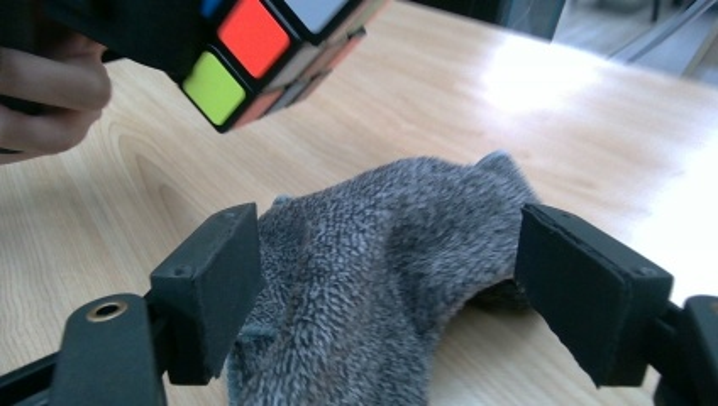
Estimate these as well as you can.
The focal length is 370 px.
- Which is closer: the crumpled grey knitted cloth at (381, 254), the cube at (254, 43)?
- The cube is closer.
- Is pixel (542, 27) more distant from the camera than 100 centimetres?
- yes
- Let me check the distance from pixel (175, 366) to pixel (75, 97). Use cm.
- The distance is about 14.3 centimetres.
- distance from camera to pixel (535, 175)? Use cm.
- It's 26.6 centimetres away.
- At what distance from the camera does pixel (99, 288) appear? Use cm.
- About 19.9 centimetres.
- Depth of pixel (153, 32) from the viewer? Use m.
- Around 0.087 metres.
